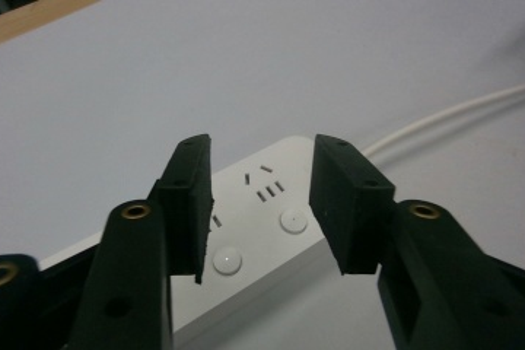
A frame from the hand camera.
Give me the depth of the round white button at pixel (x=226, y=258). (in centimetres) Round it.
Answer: 16 cm
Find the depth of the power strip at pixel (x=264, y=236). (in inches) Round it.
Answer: 7 in
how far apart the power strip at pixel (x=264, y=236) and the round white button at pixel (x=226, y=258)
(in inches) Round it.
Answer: 1 in
